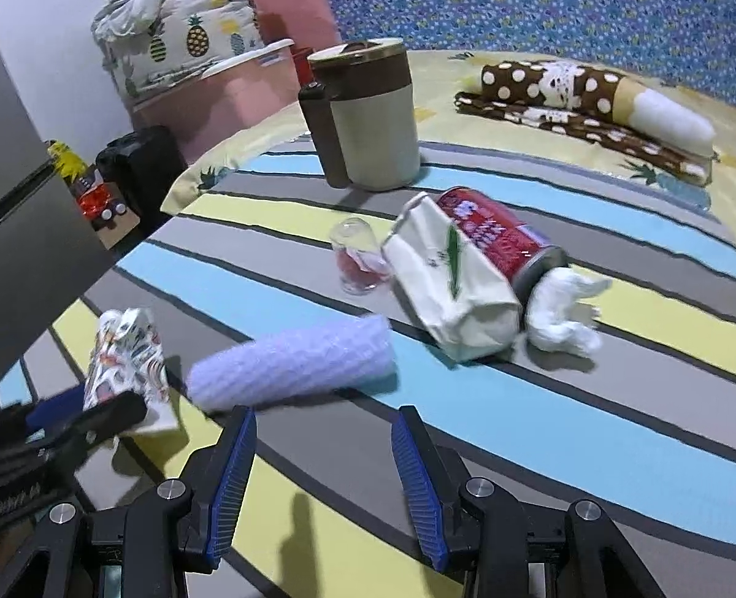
The vector from the spot at pixel (220,494) to the white paper bag at pixel (452,284) has a length of 154 mm.
From the viewpoint of this photo, the spot at pixel (220,494) is 72 mm away.
Behind the white paper bag at pixel (452,284), at a greater camera distance, sits the spotted cloth at pixel (575,100), by 327 mm.
Measured from the camera, the spot at pixel (217,488) is 74 mm away.
